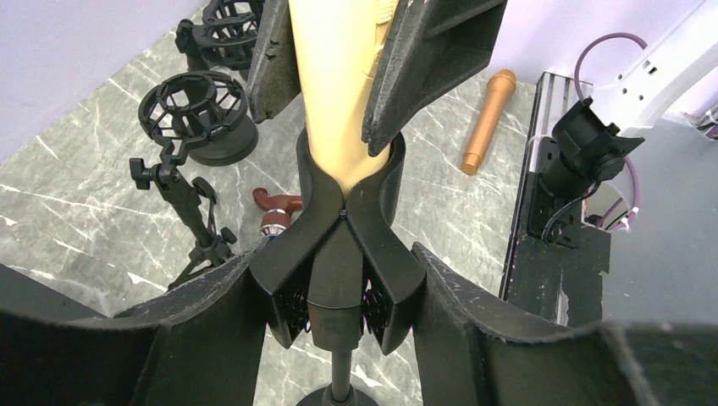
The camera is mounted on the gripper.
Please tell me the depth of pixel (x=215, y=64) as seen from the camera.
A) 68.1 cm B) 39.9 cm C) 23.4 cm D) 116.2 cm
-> B)
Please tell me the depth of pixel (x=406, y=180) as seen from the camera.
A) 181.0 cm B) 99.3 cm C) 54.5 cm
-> C)
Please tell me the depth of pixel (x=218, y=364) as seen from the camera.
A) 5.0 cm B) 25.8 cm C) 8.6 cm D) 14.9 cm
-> C)
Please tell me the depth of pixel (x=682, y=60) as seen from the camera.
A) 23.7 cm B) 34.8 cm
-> B)
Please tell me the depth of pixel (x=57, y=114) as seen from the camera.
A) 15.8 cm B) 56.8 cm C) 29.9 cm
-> B)
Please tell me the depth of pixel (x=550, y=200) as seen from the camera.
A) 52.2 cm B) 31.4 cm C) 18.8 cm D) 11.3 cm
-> A)
